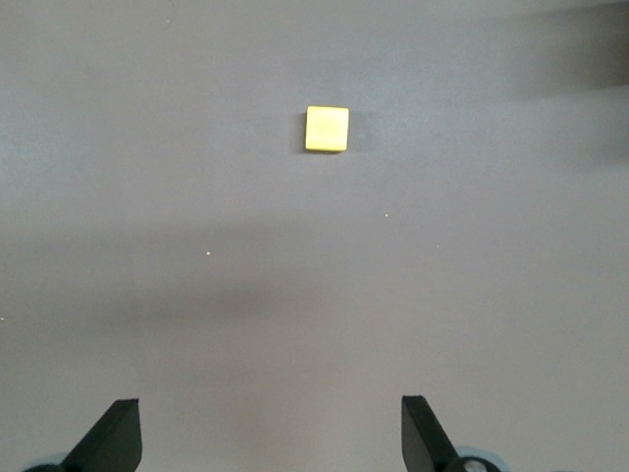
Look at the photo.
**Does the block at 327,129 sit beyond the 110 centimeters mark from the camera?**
nope

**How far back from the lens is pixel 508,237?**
about 61 centimeters

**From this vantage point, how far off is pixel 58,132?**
about 57 centimeters

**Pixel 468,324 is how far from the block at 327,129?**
about 33 centimeters

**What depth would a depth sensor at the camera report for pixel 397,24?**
about 56 centimeters

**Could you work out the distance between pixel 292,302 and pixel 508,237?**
about 31 centimeters

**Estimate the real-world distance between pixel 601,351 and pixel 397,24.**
about 53 centimeters

